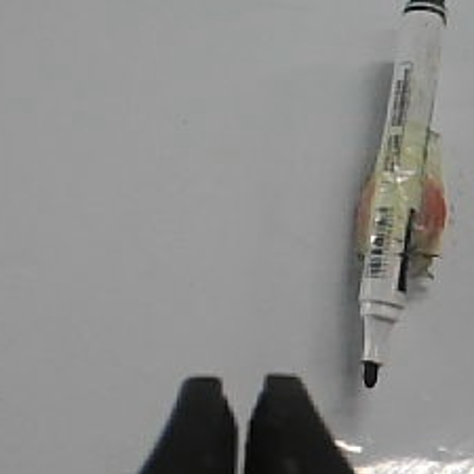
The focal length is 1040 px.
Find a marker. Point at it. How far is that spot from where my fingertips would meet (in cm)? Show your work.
Where the fingertips would meet: at (237, 451), depth ≈ 11.6 cm
Marker: at (397, 186), depth ≈ 33.8 cm
Ahead = object depth - fingertip depth = 33.8 - 11.6 = 22.2 cm
Right of the fingertips ≈ 5.1 cm
Down from the fingertips ≈ -2.3 cm
Distance = sqrt(ahead^2 + right^2 + down^2) = sqrt(22.2^2 + 5.1^2 + (-2.3)^2) = 22.9 cm
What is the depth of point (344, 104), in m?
0.38
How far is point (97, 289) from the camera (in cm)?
34.9
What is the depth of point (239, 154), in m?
0.37
